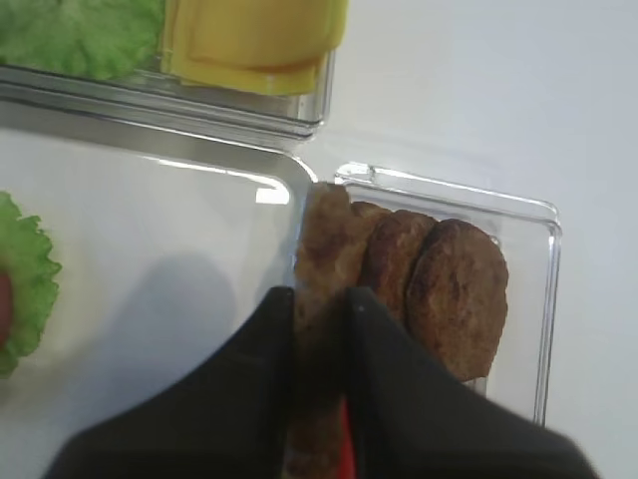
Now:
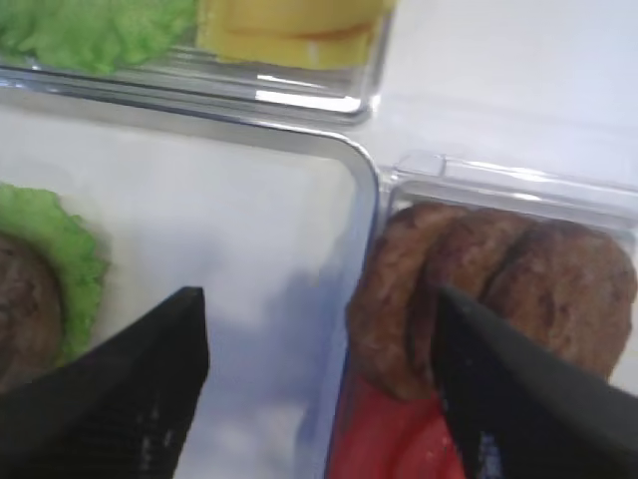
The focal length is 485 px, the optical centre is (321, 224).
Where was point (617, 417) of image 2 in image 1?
on the gripper
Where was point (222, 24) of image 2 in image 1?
[188, 53]
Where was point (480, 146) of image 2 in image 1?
[391, 169]
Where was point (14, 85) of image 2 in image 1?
out of view
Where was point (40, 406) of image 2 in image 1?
on the gripper
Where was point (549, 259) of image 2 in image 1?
[454, 245]
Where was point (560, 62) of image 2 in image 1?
[444, 109]
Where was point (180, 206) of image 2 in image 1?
[129, 216]
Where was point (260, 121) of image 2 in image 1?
[216, 137]
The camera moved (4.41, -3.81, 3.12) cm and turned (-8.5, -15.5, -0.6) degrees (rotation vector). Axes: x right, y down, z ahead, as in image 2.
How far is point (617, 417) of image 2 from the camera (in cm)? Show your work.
Match in image 1: it moves with the camera, so can't triangulate
Estimated depth ≈ 6.3 cm
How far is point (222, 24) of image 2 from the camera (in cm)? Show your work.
Match in image 1: (188, 53)
Lens distortion: small
With the camera's turn undone = (188, 53) rotated by (8.5, 15.5, 0.6) degrees = (321, -26)
Shift in x = 321 − 222 = 99 px
Pixels from centre = 321 − 321 = 0 px
Depth = (focal length × move right − pixels from centre × move ahead) ÷ shift = (485 × 4.41 − 0 × 3.12) ÷ 99 = (2138.85 − 0) ÷ 99 = 2138.85 ÷ 99 = 21.6 cm
